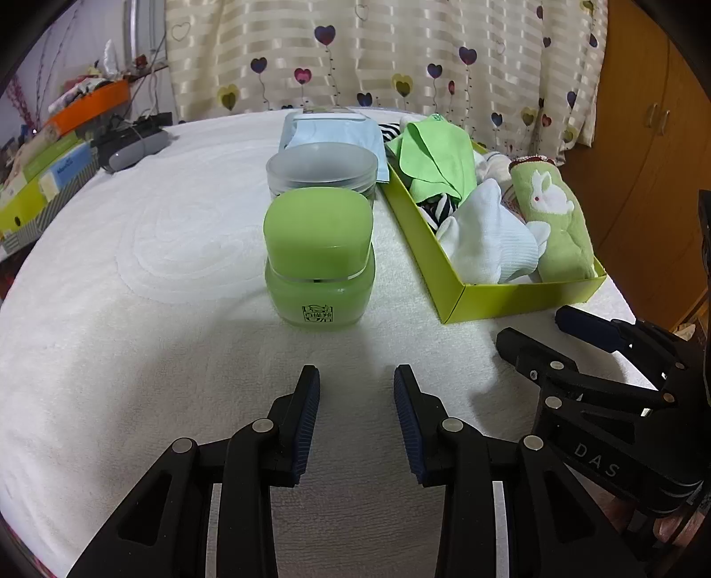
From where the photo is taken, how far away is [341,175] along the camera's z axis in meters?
0.14

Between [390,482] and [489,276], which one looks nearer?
[390,482]

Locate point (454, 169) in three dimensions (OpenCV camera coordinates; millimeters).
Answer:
(77, -103, 183)

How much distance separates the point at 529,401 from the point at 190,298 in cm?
21.1

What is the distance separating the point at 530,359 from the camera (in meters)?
0.11

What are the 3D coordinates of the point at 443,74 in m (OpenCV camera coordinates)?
(0.251, -0.640, 0.541)

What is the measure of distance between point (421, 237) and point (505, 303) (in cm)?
6.4

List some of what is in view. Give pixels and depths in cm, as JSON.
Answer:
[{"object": "green jar", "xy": [320, 257], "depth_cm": 10.4}, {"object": "light blue packet", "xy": [338, 133], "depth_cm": 19.2}, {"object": "green rabbit towel", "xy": [555, 222], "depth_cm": 15.5}, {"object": "green cloth", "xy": [435, 156], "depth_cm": 18.1}, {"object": "frosted lid", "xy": [321, 169], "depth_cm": 14.5}, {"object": "yellow-green box", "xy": [523, 297], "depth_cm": 14.1}]

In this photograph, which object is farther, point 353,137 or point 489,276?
point 353,137

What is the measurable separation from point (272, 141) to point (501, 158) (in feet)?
0.97

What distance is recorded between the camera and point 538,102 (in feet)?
1.93

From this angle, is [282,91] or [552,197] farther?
[282,91]

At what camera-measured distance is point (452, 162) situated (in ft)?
0.60

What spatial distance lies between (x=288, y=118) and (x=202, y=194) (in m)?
0.12

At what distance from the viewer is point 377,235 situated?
198 mm

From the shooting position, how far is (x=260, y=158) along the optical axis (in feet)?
0.94

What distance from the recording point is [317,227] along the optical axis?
108 millimetres

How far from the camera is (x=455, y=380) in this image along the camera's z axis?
130 millimetres
